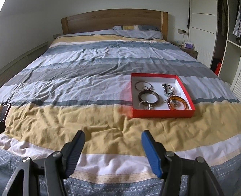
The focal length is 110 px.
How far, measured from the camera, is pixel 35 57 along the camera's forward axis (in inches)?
57.97

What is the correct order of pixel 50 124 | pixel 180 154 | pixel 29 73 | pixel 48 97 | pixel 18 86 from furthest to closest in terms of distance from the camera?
pixel 29 73 → pixel 18 86 → pixel 48 97 → pixel 50 124 → pixel 180 154

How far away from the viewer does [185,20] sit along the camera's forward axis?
1.448 m

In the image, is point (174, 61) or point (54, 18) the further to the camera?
point (54, 18)

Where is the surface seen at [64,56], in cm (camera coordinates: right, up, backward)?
(-49.4, 37.6, -85.3)

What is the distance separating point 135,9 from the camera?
139.4 cm

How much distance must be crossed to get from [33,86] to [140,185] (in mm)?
658

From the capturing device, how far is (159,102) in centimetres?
37.1

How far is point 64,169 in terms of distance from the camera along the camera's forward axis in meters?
0.058

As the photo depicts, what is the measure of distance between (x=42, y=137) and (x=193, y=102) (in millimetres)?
515

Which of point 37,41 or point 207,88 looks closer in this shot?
point 207,88

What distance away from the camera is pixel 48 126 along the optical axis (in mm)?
277

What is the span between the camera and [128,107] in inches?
14.06

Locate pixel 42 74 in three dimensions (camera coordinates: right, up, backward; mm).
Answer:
(-497, 155, -581)

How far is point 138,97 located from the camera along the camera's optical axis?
384mm

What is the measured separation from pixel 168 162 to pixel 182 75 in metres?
0.559

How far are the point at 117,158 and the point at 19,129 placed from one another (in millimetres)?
354

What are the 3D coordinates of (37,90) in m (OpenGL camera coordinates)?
(-0.405, 0.039, -0.437)

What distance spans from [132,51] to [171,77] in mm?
518

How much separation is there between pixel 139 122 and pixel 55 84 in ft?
1.392

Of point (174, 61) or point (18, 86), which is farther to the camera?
point (174, 61)

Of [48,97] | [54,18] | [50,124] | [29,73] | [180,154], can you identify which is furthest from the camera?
[54,18]

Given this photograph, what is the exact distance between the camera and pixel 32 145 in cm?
22.1
